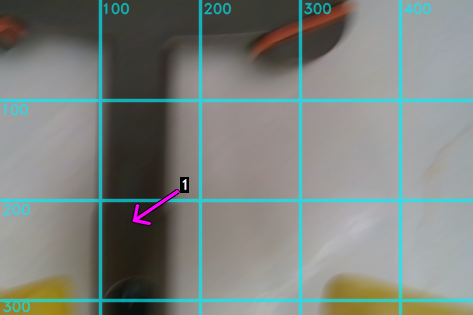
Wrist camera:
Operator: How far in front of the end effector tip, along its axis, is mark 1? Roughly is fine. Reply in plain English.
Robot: 1 centimeter from the fingertips.
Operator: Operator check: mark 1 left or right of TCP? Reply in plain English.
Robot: From what I can see, left.
